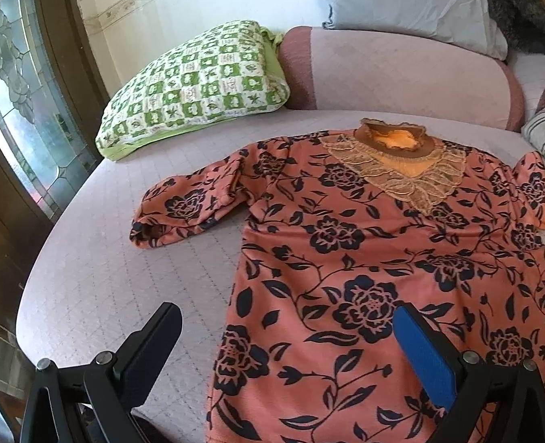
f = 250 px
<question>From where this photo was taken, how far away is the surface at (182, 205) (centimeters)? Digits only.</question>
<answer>36.9</answer>
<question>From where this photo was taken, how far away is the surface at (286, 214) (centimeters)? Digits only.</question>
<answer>32.1</answer>
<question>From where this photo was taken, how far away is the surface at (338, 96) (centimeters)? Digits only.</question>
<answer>57.6</answer>
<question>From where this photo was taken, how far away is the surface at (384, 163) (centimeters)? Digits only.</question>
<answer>38.3</answer>
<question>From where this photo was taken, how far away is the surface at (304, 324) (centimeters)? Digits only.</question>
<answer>21.8</answer>
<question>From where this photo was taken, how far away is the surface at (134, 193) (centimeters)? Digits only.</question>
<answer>44.7</answer>
